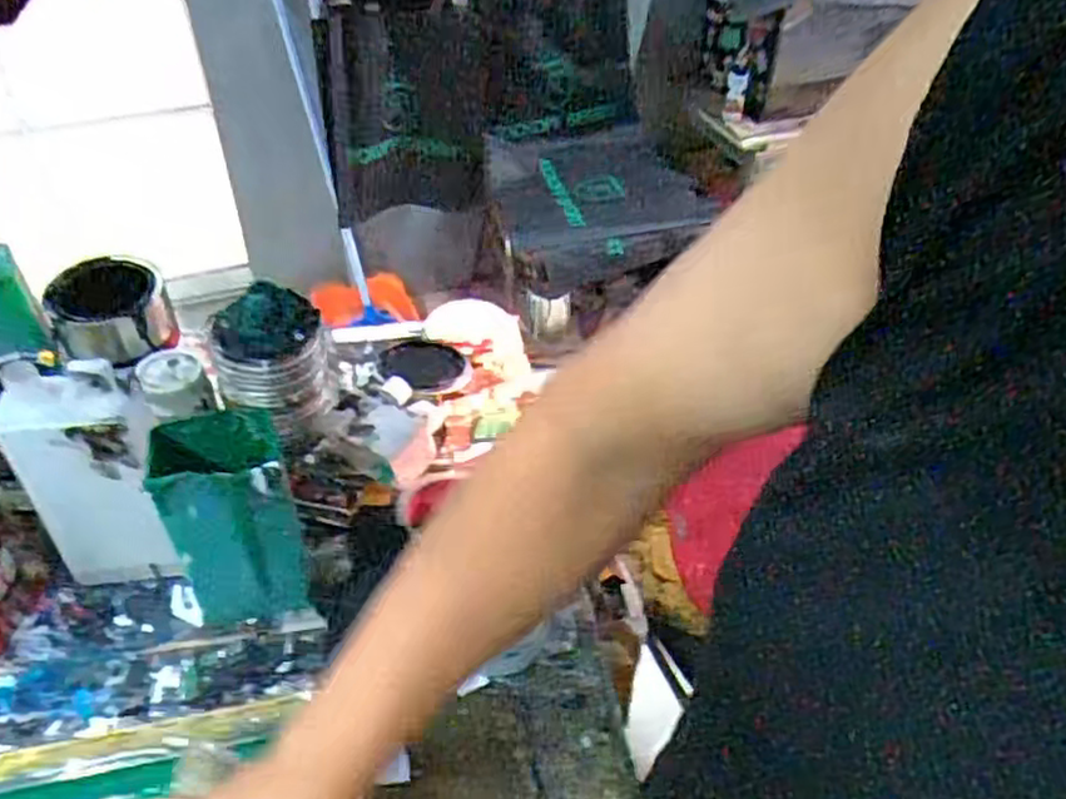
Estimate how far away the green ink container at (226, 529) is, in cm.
68.2
